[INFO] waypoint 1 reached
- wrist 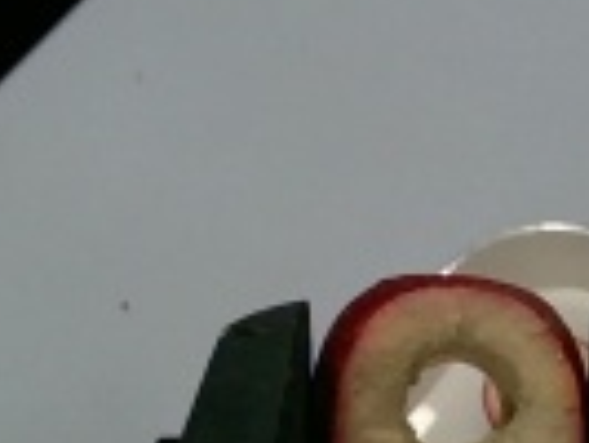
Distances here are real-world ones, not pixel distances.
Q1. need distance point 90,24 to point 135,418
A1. 26.4 cm

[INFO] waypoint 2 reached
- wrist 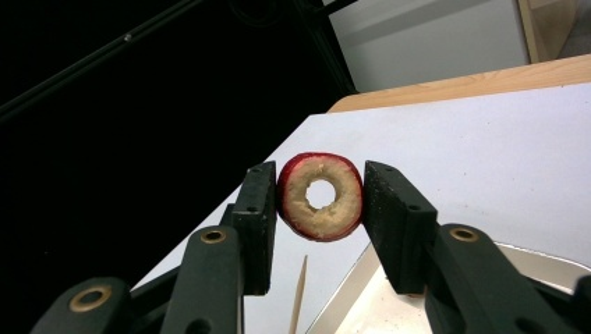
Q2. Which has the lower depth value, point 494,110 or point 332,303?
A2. Point 332,303

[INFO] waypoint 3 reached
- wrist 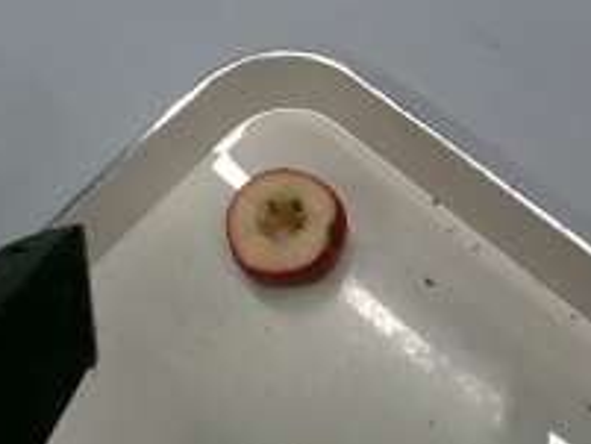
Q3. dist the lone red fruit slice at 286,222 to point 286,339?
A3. 3.0 cm

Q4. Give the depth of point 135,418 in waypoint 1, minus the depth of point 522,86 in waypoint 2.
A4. -6.6 cm

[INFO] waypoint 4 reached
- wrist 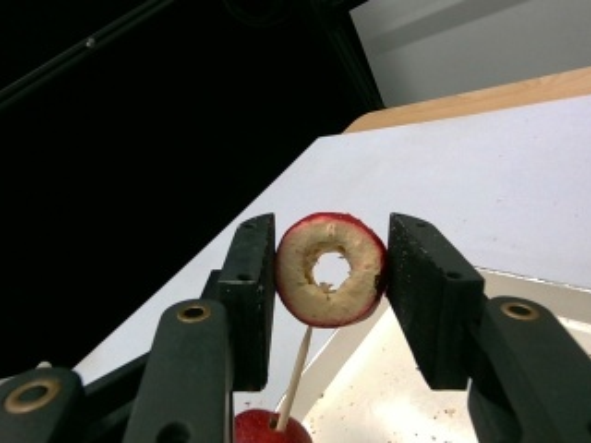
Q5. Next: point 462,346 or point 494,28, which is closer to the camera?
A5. Point 462,346

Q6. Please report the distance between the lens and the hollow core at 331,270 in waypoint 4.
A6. 34.5 cm

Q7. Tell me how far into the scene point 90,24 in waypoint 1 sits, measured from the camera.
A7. 50.2 cm

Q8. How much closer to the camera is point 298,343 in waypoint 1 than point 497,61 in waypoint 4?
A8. 133.3 cm

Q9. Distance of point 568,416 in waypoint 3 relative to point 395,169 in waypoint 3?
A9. 7.3 cm

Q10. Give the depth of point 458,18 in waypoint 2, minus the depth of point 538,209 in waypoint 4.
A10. 103.3 cm

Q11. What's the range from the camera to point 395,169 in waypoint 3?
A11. 17.2 cm

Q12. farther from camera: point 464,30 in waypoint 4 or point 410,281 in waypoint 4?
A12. Point 464,30 in waypoint 4

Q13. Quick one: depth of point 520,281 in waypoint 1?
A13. 24.5 cm

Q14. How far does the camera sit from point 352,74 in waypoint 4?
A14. 145.3 cm

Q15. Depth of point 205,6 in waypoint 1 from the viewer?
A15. 44.9 cm

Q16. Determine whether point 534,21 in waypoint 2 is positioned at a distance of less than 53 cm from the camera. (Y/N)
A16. N

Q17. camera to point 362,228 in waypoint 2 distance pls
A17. 30.1 cm

